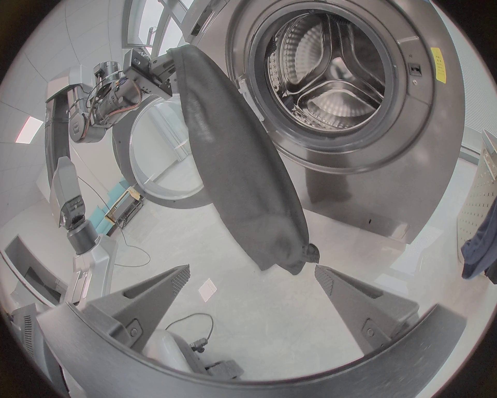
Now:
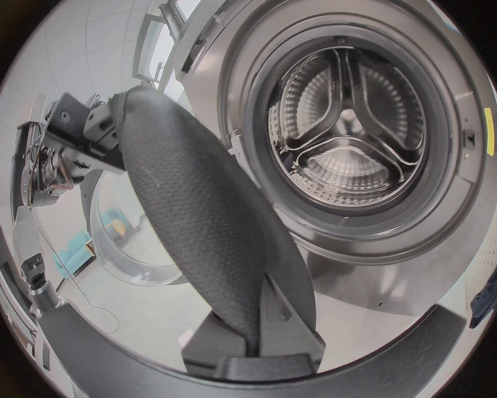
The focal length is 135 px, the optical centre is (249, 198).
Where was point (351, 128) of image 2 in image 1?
[343, 75]
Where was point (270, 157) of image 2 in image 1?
[272, 96]
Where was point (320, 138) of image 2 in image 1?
[316, 83]
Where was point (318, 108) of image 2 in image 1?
[315, 57]
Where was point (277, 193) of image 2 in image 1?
[277, 121]
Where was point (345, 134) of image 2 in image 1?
[337, 78]
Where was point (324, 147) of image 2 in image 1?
[320, 90]
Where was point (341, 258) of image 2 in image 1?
[329, 171]
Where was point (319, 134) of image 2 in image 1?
[315, 79]
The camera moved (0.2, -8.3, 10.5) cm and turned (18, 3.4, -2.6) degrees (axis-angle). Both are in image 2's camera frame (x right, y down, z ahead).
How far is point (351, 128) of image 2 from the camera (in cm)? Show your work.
Match in image 1: (343, 75)
Lens distortion: too large to triangulate
Depth ≈ 31.1 cm
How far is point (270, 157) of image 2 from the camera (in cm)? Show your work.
Match in image 1: (272, 96)
Lens distortion: too large to triangulate
Depth ≈ 29.2 cm
